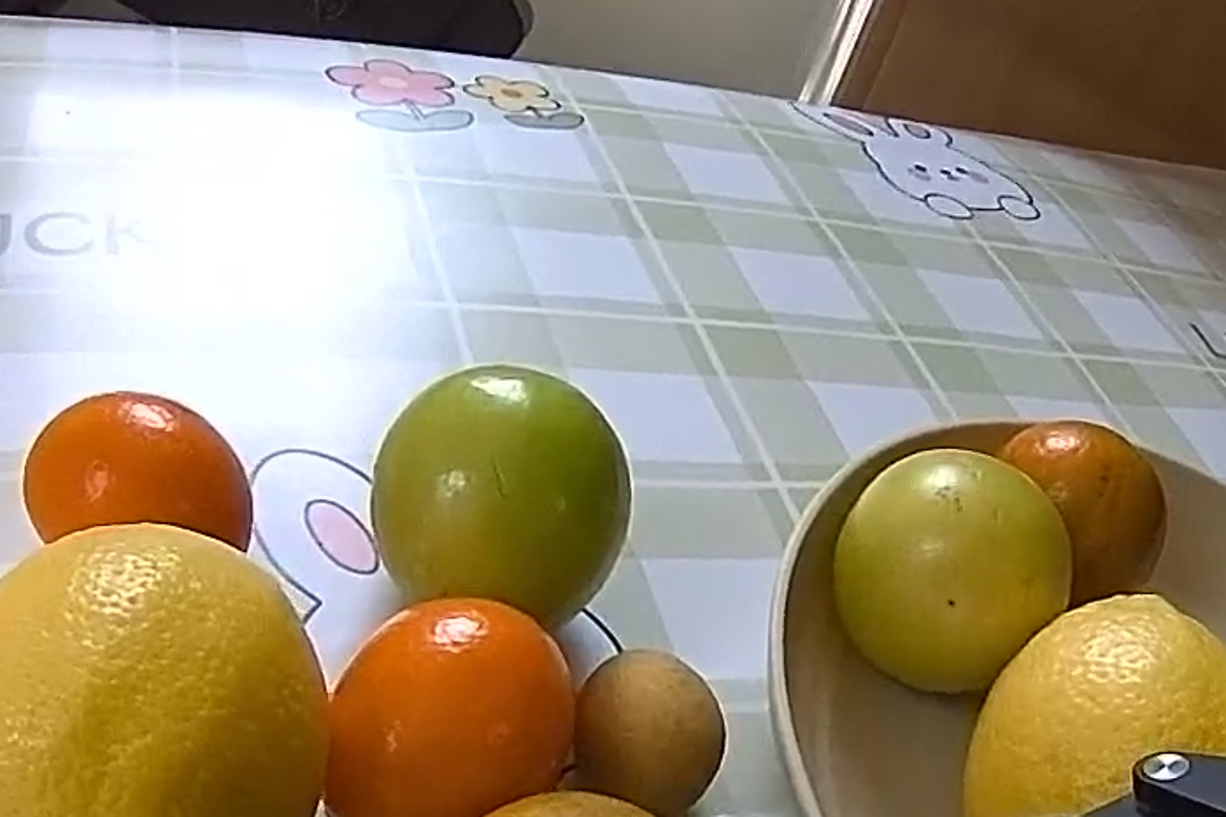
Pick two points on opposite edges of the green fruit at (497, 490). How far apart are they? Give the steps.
Physical size ≈ 4.5 cm
Edge pixels: (372, 463), (629, 519)
Size in pixels = √((629 − 372)² + (519 − 463)²) = 263 px
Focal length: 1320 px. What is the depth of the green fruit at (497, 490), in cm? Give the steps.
Distance = focal length × physical size ÷ size in pixels = 1320 × 4.5 ÷ 263 = 22.6 cm
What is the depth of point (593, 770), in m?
0.209
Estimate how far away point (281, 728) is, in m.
0.162
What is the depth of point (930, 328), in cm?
36.6
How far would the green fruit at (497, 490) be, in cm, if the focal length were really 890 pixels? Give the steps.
Distance = focal length × physical size ÷ size in pixels = 890 × 4.5 ÷ 263 = 15.2 cm
